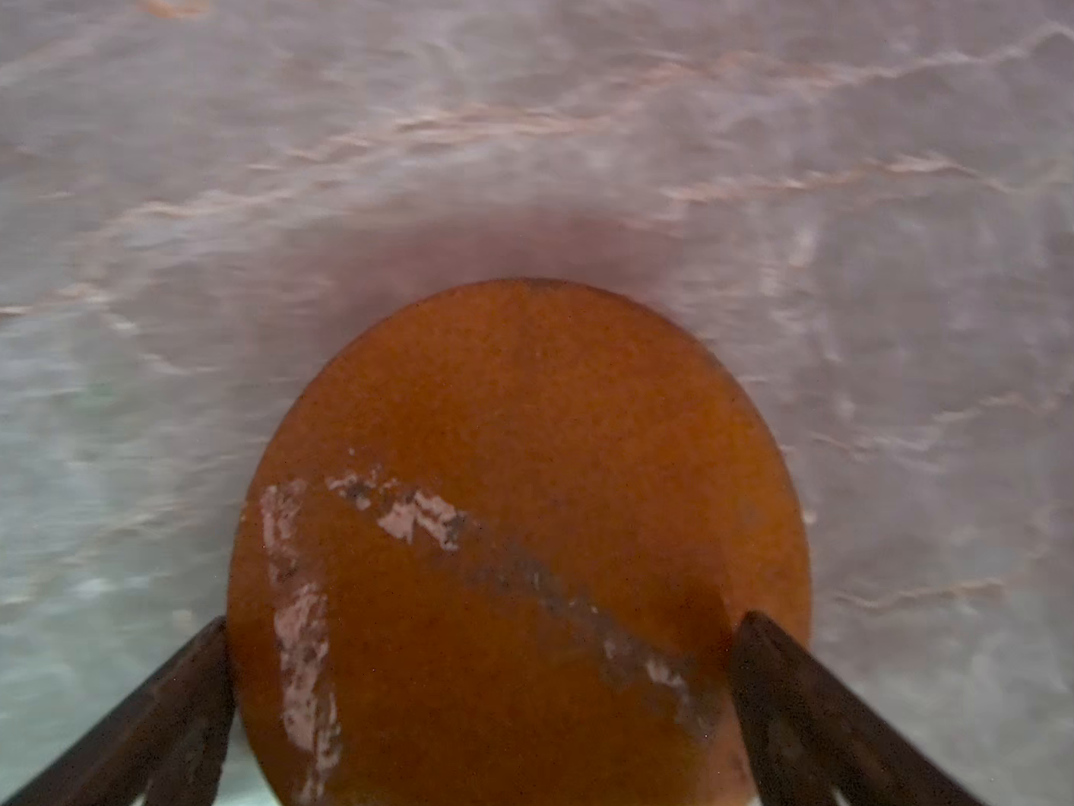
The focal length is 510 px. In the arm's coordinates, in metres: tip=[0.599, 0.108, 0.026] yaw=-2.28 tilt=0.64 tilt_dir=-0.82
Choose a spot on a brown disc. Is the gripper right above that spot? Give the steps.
Brown disc: at (521, 521)
Spot straight below the gripper: (473, 650)
Offset right in the image ≈ 0.007 m
Offset up in the image ≈ 0.023 m
Image right, in the arm's axes = (cos(yaw), sin(yaw)) = (cos(-2.28), sin(-2.28)) = (-0.651, -0.759)
Image up, in the arm's axes = (-sin(yaw), cos(yaw)) = (0.759, -0.651)
Move = offset right · image right + offset up · image up = 0.007 · (-0.651, -0.759) + 0.023 · (0.759, -0.651) = (0.013, -0.020) m
Goal = tip + move = (0.599, 0.108) + (0.013, -0.020) = (0.612, 0.088) m
Distance to move = √(0.013² + (-0.020)²) = 0.024 m
Lined up (within 0.02 m)? 0.024 ≥ 0.02, so no
